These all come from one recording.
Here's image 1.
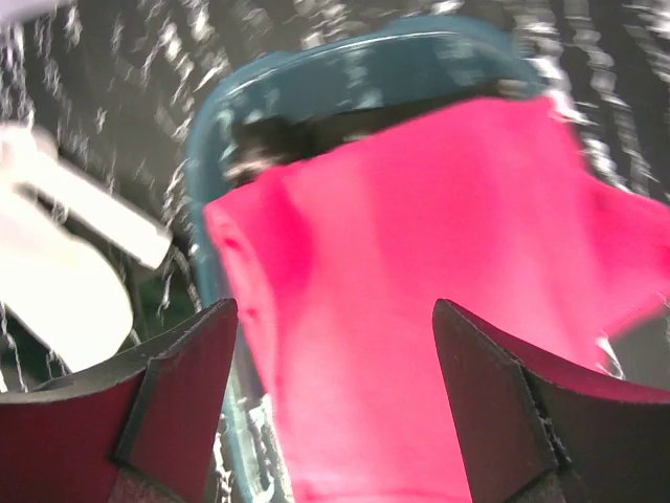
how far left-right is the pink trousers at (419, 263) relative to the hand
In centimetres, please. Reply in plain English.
Maybe 5.3 centimeters right.

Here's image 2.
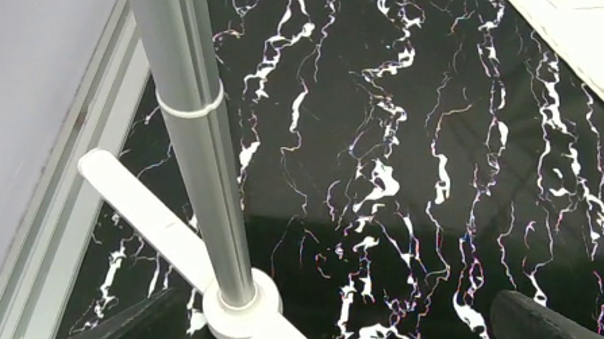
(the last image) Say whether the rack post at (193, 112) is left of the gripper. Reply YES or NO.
YES

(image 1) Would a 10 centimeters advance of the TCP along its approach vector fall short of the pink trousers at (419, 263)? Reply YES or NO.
NO

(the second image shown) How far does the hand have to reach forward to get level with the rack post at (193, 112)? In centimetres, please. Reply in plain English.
It's 7.1 centimeters.

